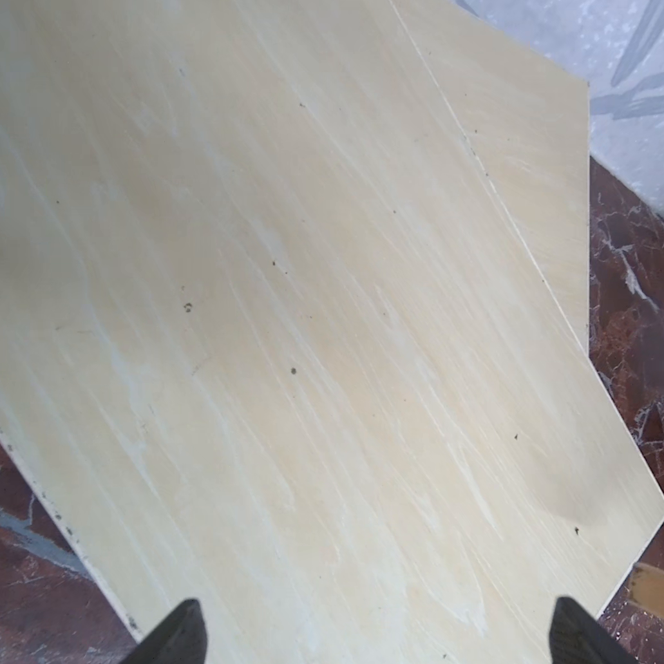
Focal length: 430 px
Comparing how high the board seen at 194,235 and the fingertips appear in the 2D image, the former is higher.
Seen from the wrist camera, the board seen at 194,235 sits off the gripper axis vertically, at 47 millimeters up.
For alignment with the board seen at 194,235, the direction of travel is left.
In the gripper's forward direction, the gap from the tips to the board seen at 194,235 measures 166 millimeters.
